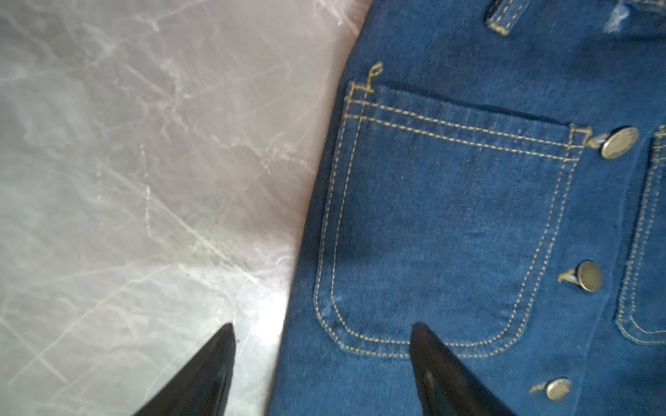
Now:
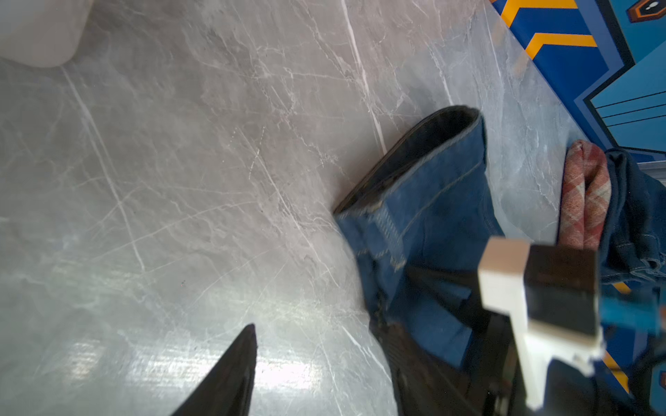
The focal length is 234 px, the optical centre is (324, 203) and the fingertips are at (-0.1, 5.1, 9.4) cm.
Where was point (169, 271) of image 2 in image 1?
[96, 376]
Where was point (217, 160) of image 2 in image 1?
[92, 225]
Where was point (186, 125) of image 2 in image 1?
[27, 191]
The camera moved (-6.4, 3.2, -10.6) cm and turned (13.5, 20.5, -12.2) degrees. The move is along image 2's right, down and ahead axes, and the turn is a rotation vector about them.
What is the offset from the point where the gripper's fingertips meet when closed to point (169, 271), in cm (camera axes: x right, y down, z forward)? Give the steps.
Same point in image 1: (96, 376)
Lens distortion: small
Corrected for the turn = (96, 376) rotated by (-13.5, -20.5, 12.2) degrees = (-478, 581)
Shift in x = -478 - 169 = -647 px
Pixels from centre = -478 - 324 = -802 px
Depth = (focal length * move right - pixels from centre * move ahead) / shift = (234 * (-6.4) - (-802) * (-10.6)) / (-647) = (-1497.6 - 8501.2) / (-647) = -9998.8 / (-647) = 15.5 cm
Right of the camera ≈ -10.3 cm
Down from the camera ≈ 4.2 cm
From the fingertips = (right, down, depth) - fingertips = (-10.3, 4.2, 15.5) - (-0.1, 5.1, 9.4) = (-10.2, -0.9, 6.1) cm
If I closed now, would that point be between the fingertips? no
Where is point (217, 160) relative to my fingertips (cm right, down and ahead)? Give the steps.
Same point in image 1: (92, 225)
Lens distortion: small
Corrected for the turn = (92, 225) rotated by (-13.5, -20.5, 12.2) degrees = (-208, 217)
Shift in x = -208 - 217 = -425 px
Pixels from centre = -208 - 324 = -532 px
Depth = (focal length * move right - pixels from centre * move ahead) / shift = (234 * (-6.4) - (-532) * (-10.6)) / (-425) = (-1497.6 - 5639.2) / (-425) = -7136.8 / (-425) = 16.8 cm
Right of the camera ≈ -7.7 cm
Down from the camera ≈ -2.9 cm
From the fingertips = (right, down, depth) - fingertips = (-7.7, -2.9, 16.8) - (-0.1, 5.1, 9.4) = (-7.6, -8.0, 7.4) cm
If I closed now, would that point be between the fingertips? no
